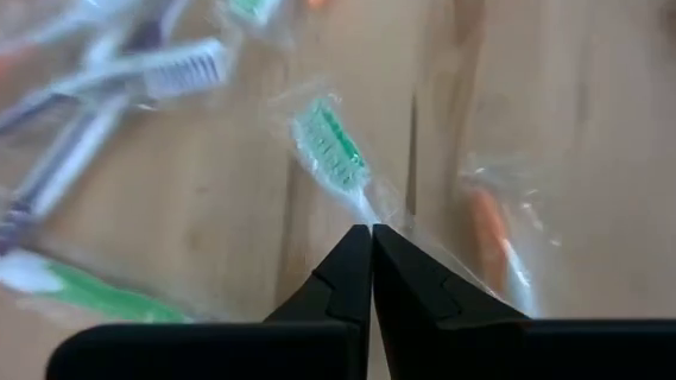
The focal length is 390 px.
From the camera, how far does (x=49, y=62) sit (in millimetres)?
152

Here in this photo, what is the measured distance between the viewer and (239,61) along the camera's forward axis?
5.71 inches

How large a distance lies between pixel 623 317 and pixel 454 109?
0.272 feet

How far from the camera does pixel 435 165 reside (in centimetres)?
13.2

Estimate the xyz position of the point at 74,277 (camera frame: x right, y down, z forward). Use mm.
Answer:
(-101, 34, 148)

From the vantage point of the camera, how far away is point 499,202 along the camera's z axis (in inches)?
5.00

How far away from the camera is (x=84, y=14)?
143mm

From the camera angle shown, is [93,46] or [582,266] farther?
[93,46]

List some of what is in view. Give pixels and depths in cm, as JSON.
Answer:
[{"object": "orange-tipped brush", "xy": [491, 236], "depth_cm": 12.6}, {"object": "green toothbrush", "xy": [332, 149], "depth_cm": 13.9}]

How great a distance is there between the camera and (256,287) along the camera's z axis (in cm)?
13.9

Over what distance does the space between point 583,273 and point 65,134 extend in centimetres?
19.1

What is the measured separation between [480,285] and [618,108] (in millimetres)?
73

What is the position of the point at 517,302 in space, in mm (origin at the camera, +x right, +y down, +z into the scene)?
(57, 36, 123)

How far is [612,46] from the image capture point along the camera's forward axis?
0.125 metres

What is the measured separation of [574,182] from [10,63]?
21.7cm

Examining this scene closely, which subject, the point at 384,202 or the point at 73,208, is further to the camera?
the point at 73,208

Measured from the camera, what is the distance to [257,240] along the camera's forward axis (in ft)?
0.461
